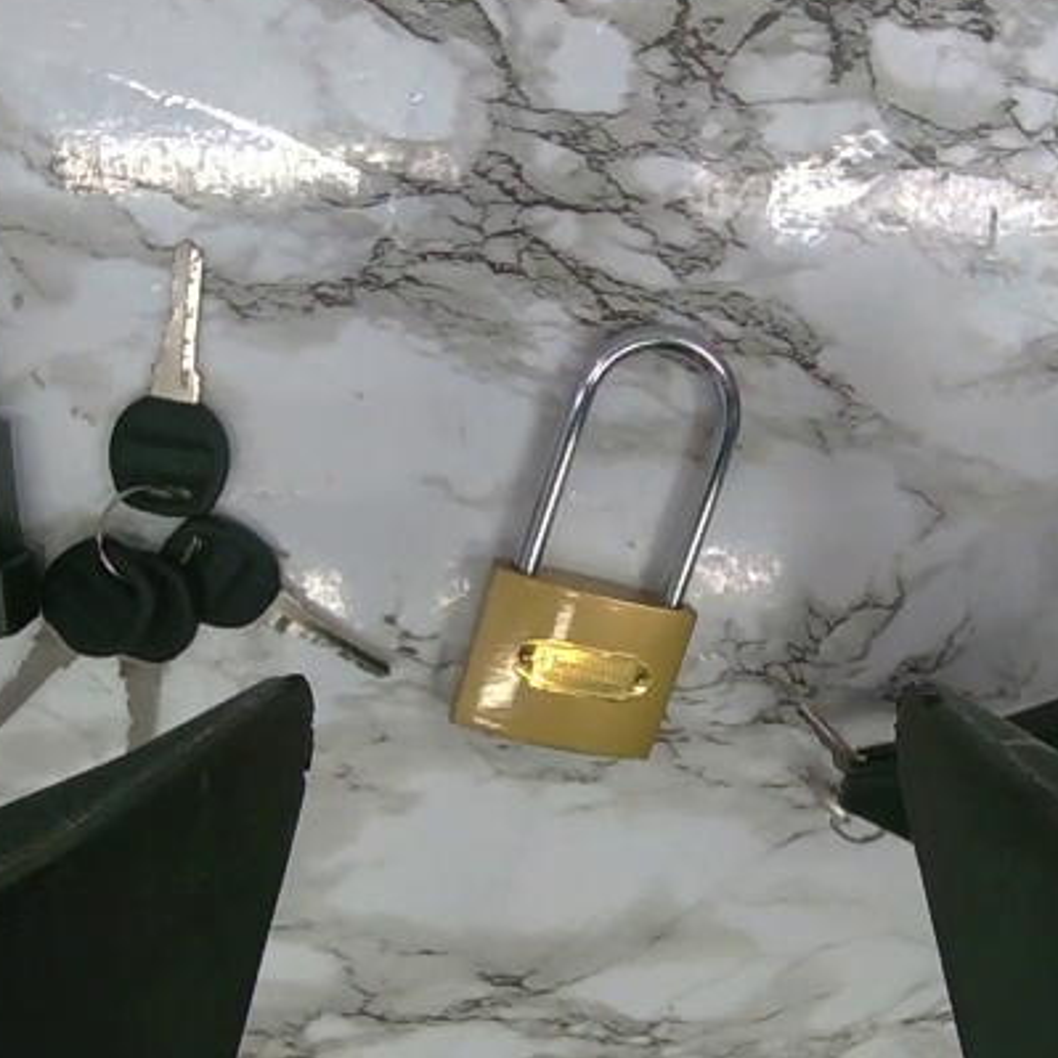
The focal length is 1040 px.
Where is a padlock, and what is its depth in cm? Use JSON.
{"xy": [576, 658], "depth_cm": 27.3}
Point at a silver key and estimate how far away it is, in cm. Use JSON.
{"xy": [176, 380], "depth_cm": 24.4}
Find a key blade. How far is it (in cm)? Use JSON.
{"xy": [46, 658], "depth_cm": 25.7}
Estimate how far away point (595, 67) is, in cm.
24.5
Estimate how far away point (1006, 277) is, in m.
0.28
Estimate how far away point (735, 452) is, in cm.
28.2
